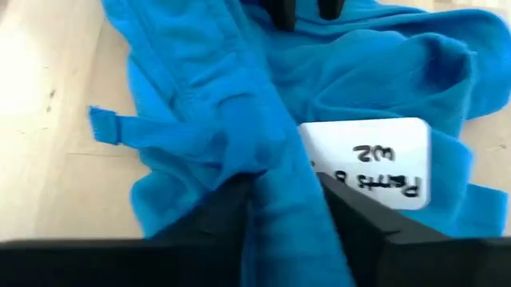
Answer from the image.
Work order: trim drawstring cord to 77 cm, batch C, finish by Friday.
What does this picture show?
A crumpled blue cloth item lies on a light wooden surface with a white printed card on it, and dark gripper parts show at the edges.
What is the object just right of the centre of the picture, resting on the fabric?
It is a white card or label with dark printed text.
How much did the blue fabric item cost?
Can't tell from the photo.
How far to the left or right of where the gripper is pointing is the garment at (267, 171)?
Left by 0.6 cm
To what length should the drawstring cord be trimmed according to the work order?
The cord should be trimmed to 77 cm.
